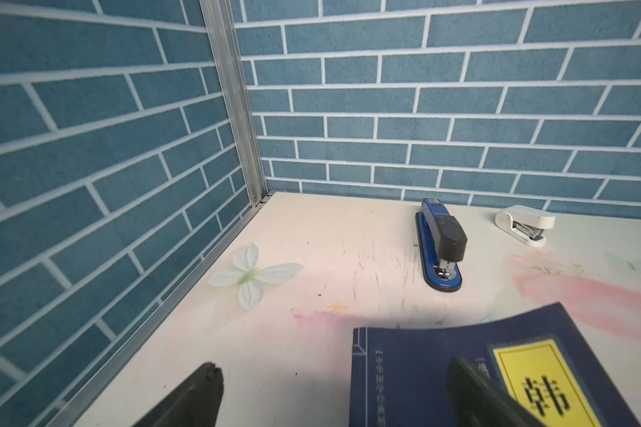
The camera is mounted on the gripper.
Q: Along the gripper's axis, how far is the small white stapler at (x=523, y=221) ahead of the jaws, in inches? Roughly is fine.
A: 9 inches.
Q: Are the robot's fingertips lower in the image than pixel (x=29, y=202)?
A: Yes.
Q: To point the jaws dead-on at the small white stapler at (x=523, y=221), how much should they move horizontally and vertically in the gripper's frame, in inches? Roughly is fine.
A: 10 inches to the right, then 2 inches down.
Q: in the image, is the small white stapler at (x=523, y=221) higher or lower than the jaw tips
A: Higher.
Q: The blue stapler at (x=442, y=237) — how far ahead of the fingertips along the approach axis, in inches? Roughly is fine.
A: 6 inches.
